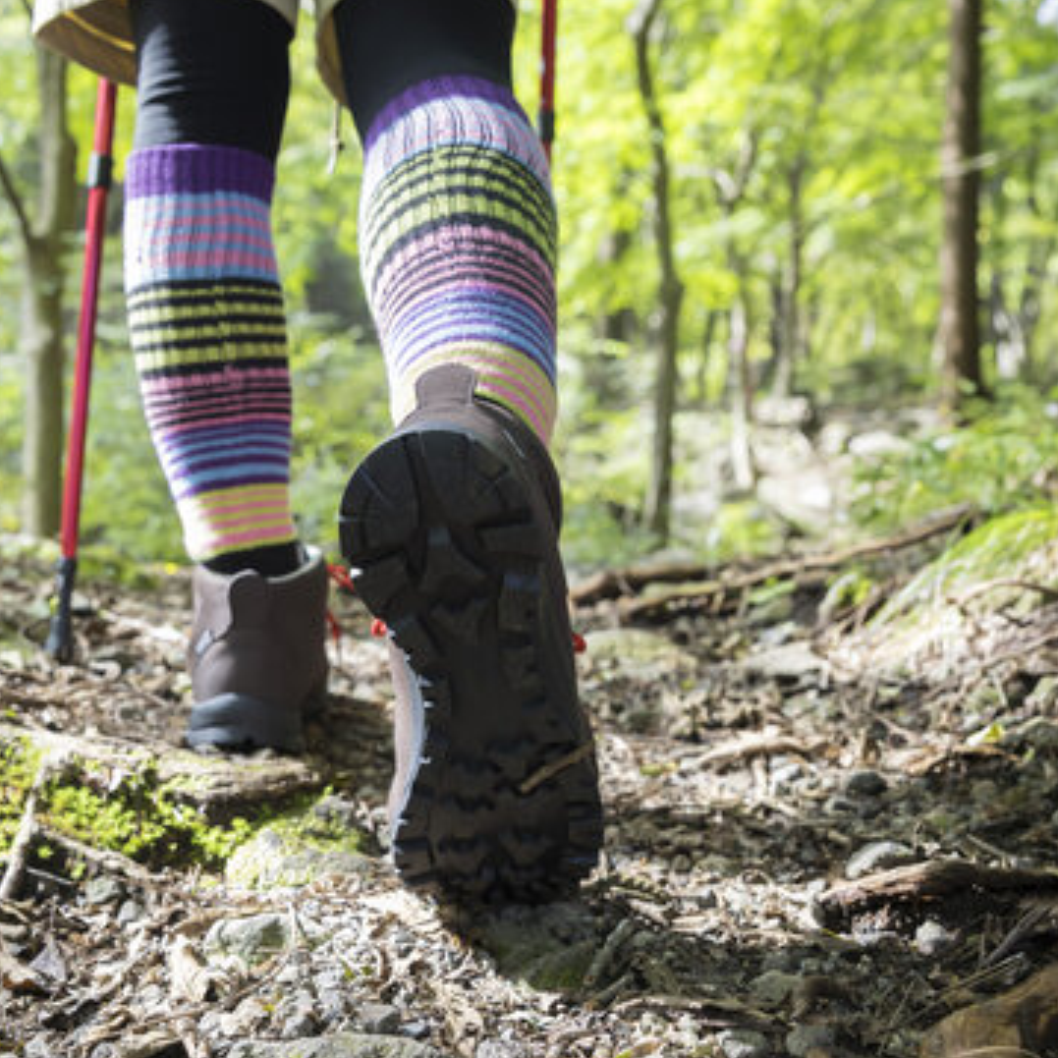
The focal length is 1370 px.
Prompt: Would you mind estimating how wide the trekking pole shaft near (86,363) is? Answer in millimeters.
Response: 15

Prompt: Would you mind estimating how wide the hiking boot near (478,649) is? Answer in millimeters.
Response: 85

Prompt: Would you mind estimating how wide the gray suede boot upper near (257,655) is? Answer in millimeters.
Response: 93

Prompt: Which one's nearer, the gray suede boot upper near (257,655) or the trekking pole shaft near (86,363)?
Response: gray suede boot upper

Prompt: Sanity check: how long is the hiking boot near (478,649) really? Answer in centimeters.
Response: 25.4

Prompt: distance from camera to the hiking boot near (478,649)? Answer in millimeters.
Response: 657

